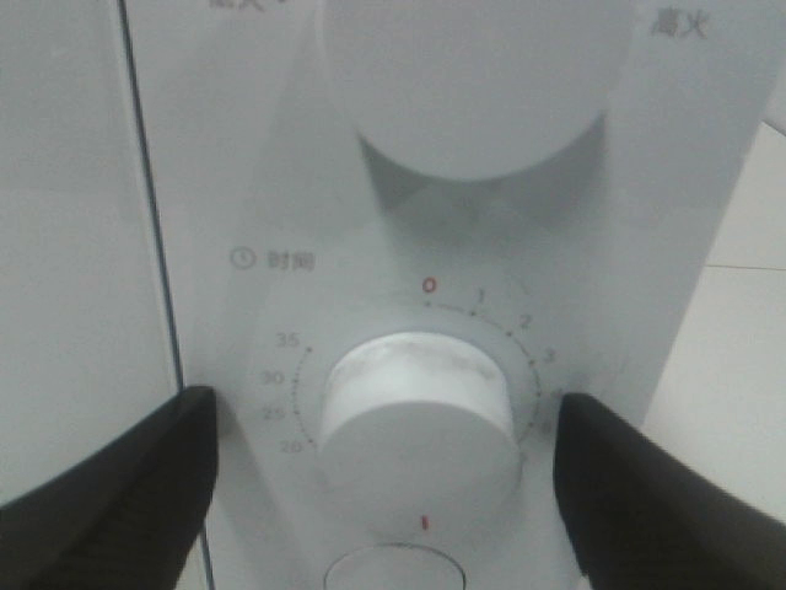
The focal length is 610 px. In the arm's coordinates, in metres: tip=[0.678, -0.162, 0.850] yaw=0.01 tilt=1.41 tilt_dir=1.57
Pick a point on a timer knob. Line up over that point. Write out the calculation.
Timer knob: pixel (418, 424)
Spot straight below the gripper: (394, 432)
Error right in the image ≈ 0.003 m
Error up in the image ≈ -0.013 m
Image right, in the arm's axes = (cos(yaw), sin(yaw)) = (cos(0.01), sin(0.01)) = (1.000, 0.010)
Image up, in the arm's axes = (-sin(yaw), cos(yaw)) = (-0.010, 1.000)
Move = error right × image right + error up × image up = 0.003 × (1.000, 0.010) + (-0.013) × (-0.010, 1.000) = (0.003, -0.013) m
Goal = tip + move = (0.678, -0.162) + (0.003, -0.013) = (0.681, -0.175) m
Length of the move = √(0.003² + (-0.013)²) = 0.013 m
Lined up before the move (within 0.02 m)? 0.013 < 0.02, so yes
